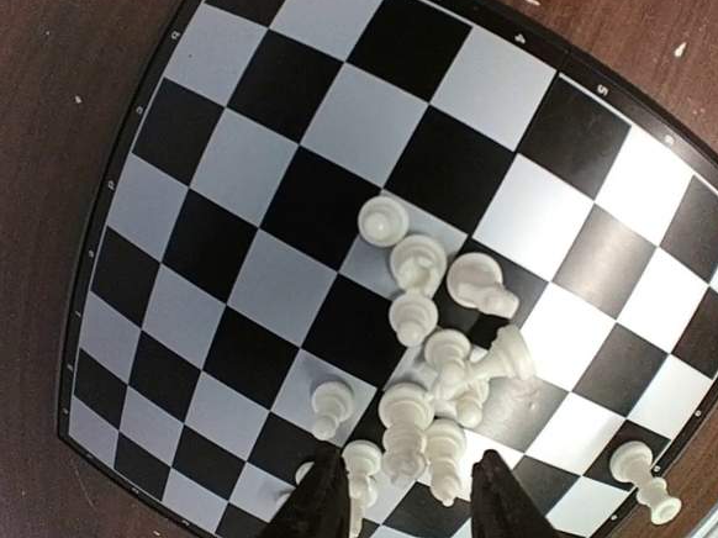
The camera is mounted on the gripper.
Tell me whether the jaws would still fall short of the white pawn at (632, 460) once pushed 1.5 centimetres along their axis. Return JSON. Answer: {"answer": true}
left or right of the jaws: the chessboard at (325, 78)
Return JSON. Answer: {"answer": "left"}
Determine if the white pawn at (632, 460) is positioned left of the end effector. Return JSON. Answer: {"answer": false}
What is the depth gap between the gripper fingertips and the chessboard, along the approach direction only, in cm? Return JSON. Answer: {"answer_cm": 7.7}
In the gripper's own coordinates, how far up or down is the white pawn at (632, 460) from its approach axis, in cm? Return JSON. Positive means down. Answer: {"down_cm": 4.7}
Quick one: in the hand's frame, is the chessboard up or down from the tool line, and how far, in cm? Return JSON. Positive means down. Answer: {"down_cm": -8.7}
